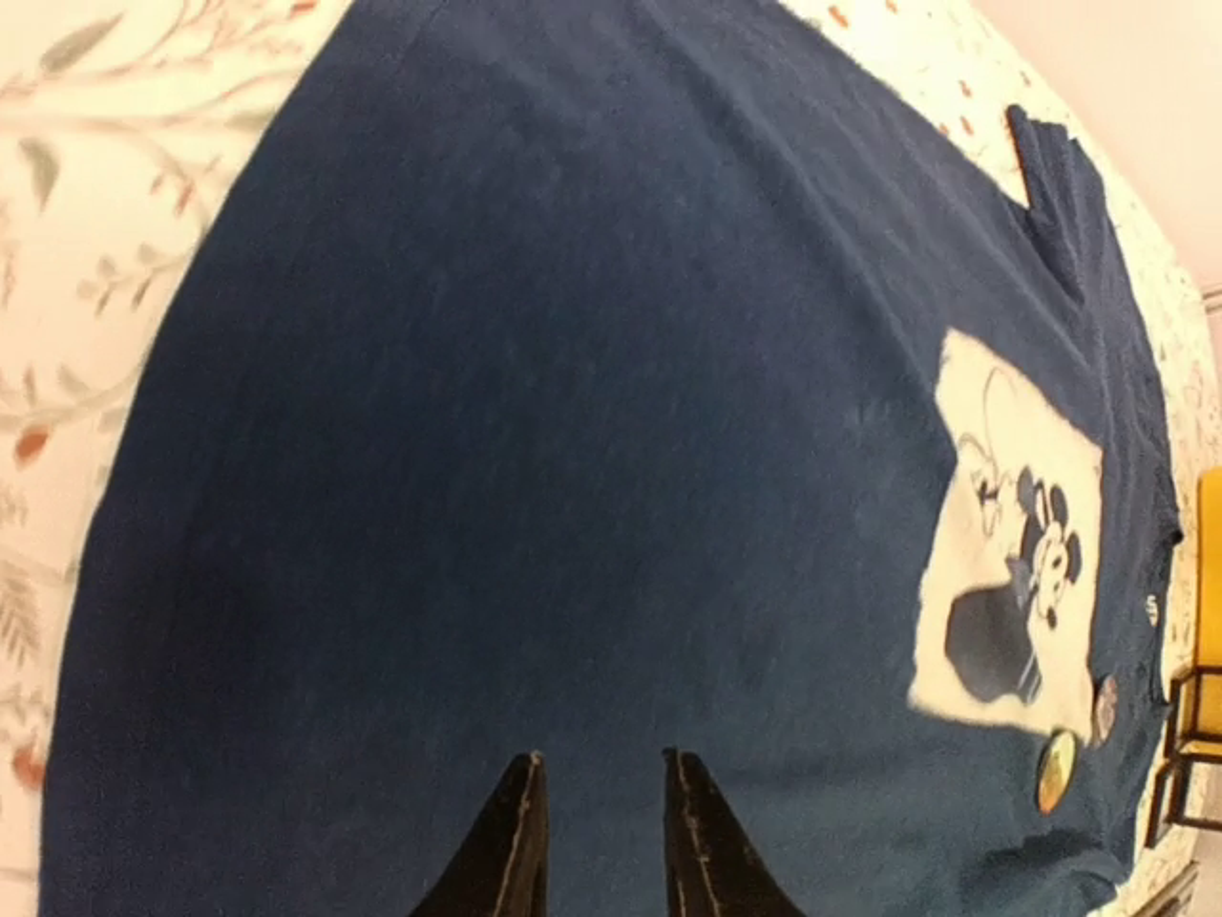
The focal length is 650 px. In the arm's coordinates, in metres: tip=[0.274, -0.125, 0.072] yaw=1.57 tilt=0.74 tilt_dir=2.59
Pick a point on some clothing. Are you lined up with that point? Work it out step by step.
Clothing: pixel (548, 434)
Going straight down, the gripper lands at: (492, 698)
Gap right in the picture ≈ 0.014 m
Gap up in the picture ≈ 0.068 m
Picture right, in the arm's axes = (cos(yaw), sin(yaw)) = (cos(1.57), sin(1.57)) = (0.001, 1.000)
Picture up, in the arm's axes = (-sin(yaw), cos(yaw)) = (-1.000, 0.001)
Move = gap right · picture right + gap up · picture up = 0.014 · (0.001, 1.000) + 0.068 · (-1.000, 0.001) = (-0.068, 0.014) m
Target = tip + move = (0.274, -0.125) + (-0.068, 0.014) = (0.206, -0.111) m
Length of the move = √((-0.068)² + 0.014²) = 0.069 m
Lined up (within 0.02 m)? 0.069 ≥ 0.02, so no
